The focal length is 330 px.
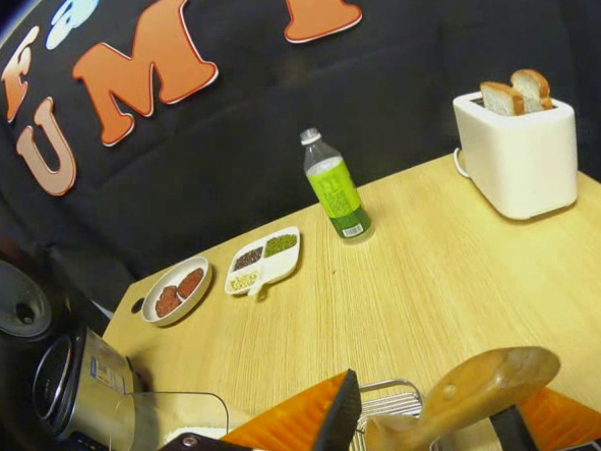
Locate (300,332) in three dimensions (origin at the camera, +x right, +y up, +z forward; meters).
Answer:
(-0.007, -0.155, 0.409)

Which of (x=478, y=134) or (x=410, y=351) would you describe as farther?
(x=478, y=134)

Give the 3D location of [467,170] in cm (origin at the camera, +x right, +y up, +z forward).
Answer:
(27.4, 10.9, 49.0)

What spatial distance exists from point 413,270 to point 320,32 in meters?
0.55

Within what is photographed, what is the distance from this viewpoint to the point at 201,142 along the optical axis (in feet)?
2.33

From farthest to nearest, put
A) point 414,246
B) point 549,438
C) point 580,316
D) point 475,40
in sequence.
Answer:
point 475,40 → point 414,246 → point 580,316 → point 549,438

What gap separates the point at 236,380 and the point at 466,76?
75.4 centimetres

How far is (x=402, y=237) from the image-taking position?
46.7cm

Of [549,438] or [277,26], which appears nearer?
[549,438]

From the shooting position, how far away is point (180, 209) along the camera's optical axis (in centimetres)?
80.9

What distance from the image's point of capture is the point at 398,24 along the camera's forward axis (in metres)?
0.53

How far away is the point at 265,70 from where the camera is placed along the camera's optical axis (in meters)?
0.61

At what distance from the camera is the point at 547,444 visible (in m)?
0.06

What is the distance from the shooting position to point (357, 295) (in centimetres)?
41.0

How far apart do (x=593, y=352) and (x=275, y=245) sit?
21.34 inches

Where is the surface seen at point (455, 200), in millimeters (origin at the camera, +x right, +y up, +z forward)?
(244, 48, 478)

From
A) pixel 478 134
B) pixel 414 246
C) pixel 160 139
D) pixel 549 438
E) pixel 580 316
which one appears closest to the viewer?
pixel 549 438

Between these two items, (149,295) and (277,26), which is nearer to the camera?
(277,26)

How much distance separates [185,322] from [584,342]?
0.63 metres

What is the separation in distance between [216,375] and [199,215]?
49.3 centimetres

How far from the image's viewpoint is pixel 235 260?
664 mm

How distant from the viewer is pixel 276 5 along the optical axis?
531 mm

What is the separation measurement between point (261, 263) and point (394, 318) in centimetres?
30.6
